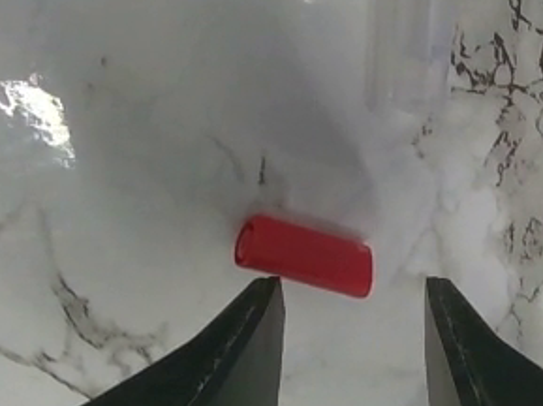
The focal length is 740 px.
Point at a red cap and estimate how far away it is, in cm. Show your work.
Position in the image: (297, 252)
Opposite edges: (239, 237), (371, 272)
Apparent size = √((371 − 239)² + (272 − 237)²) = 137 px
True size ≈ 3.1 cm
Distance from the camera = focal length × true size ÷ apparent size = 740 × 3.1 ÷ 137 = 16.7 cm
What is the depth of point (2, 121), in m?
0.14
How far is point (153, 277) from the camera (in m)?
0.16
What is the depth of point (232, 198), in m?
0.16
